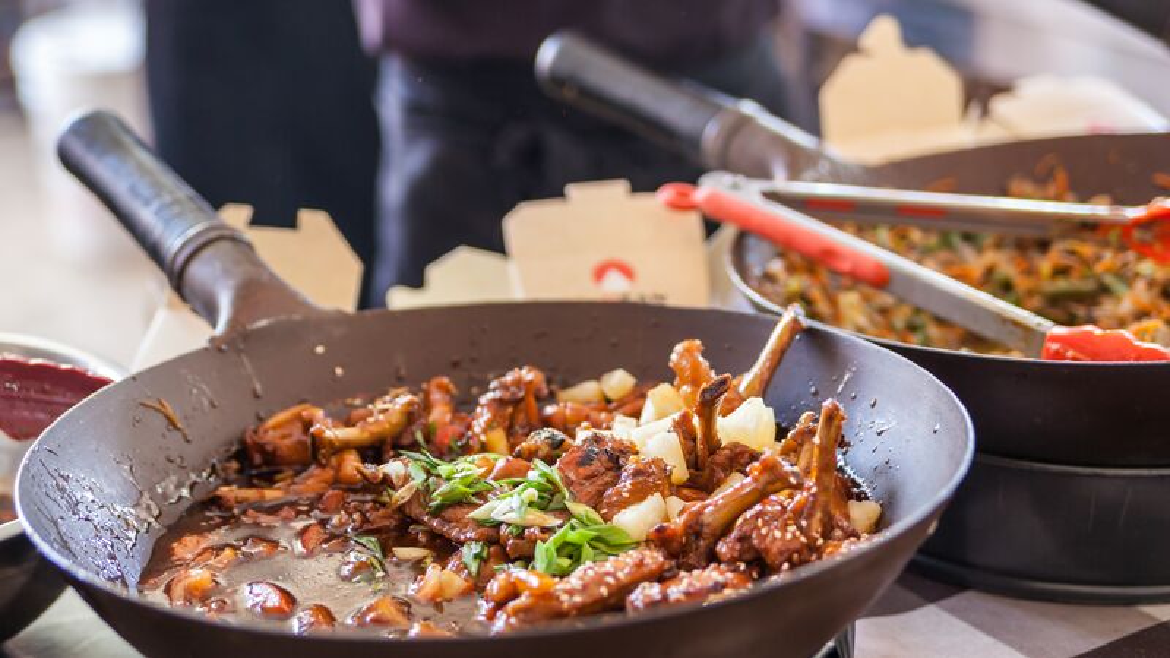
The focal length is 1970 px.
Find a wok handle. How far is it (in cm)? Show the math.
Location: (682, 113)
Opposite edges: (538, 57), (863, 177)
Span in the image = √((863 − 538)² + (177 − 57)²) = 346 px
Actual span ≈ 20.3 cm
Depth = focal length × actual span ÷ span in the image = 1970 × 20.3 ÷ 346 = 115.6 cm
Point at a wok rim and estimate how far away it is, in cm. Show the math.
Location: (541, 629)
Opposite edges: (29, 534), (965, 475)
Span in the image = √((965 − 29)² + (534 − 475)²) = 938 px
Actual span ≈ 30.7 cm
Depth = focal length × actual span ÷ span in the image = 1970 × 30.7 ÷ 938 = 64.5 cm
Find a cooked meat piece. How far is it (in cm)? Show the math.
Location: (585, 590)
Opposite edges: (493, 626), (669, 560)
Span in the image = √((669 − 493)² + (626 − 560)²) = 188 px
Actual span ≈ 6.4 cm
Depth = focal length × actual span ÷ span in the image = 1970 × 6.4 ÷ 188 = 67.1 cm
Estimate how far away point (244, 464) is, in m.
0.85
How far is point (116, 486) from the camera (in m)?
0.79
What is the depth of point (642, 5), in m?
1.38
